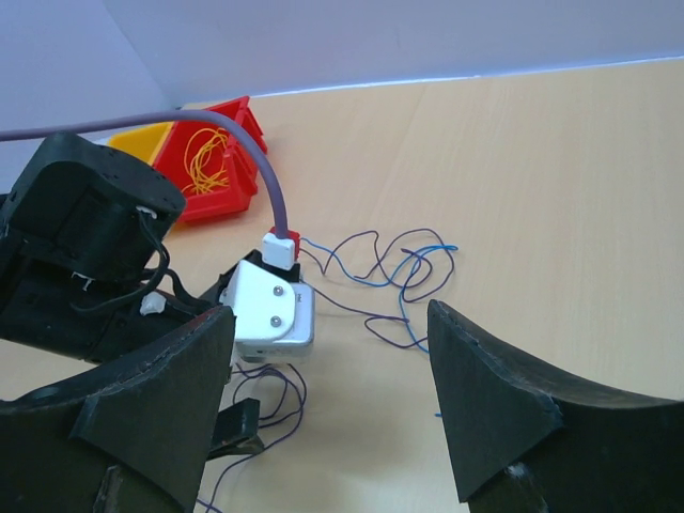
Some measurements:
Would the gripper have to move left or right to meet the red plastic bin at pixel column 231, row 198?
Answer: I'm going with left.
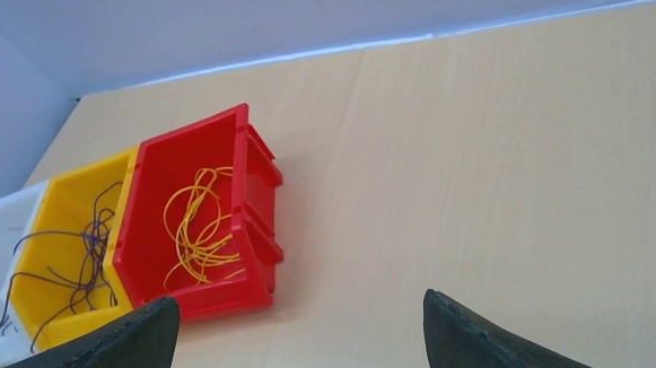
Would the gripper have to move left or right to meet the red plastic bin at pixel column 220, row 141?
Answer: I'm going with left.
